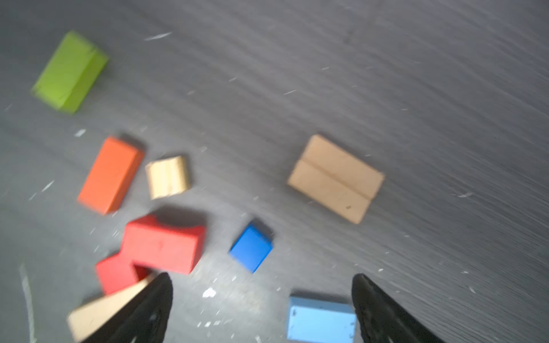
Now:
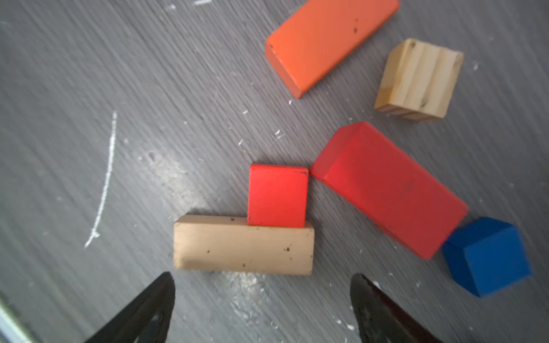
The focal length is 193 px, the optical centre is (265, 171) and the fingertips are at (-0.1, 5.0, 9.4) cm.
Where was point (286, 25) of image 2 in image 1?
[85, 185]
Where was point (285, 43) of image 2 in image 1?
[88, 194]
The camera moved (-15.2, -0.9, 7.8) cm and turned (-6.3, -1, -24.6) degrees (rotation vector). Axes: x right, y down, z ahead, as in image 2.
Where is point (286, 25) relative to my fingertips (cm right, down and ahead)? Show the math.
In image 1: (85, 185)
Lens distortion: small
Corrected for the turn = (85, 185) rotated by (6.3, 1, 24.6) degrees = (103, 89)
Parallax in x = 103 − 286 = -183 px
Pixels from centre = 103 − 265 = -162 px
Depth = (focal length × move right − pixels from centre × move ahead) / parallax = (193 × (-15.2) − (-162) × 7.8) / (-183) = (-2933.6 − (-1263.6)) / (-183) = -1670 / (-183) = 9.1 cm
Right of the camera ≈ 1.0 cm
Down from the camera ≈ -6.5 cm
Offset = (right, down, depth) − fingertips = (1.0, -6.5, 9.1) − (-0.1, 5.0, 9.4) = (1.1, -11.5, -0.3) cm
Between the fingers? no
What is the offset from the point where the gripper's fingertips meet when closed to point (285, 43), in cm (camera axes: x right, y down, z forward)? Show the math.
In image 1: (88, 194)
Lens distortion: small
Corrected for the turn = (88, 194) rotated by (6.3, 1, 24.6) degrees = (102, 98)
Parallax in x = 102 − 285 = -183 px
Pixels from centre = 102 − 265 = -163 px
Depth = (focal length × move right − pixels from centre × move ahead) / parallax = (193 × (-15.2) − (-163) × 7.8) / (-183) = (-2933.6 − (-1271.4)) / (-183) = -1662.2 / (-183) = 9.1 cm
Right of the camera ≈ 0.9 cm
Down from the camera ≈ -5.6 cm
Offset = (right, down, depth) − fingertips = (0.9, -5.6, 9.1) − (-0.1, 5.0, 9.4) = (1.0, -10.6, -0.3) cm
Between the fingers? no
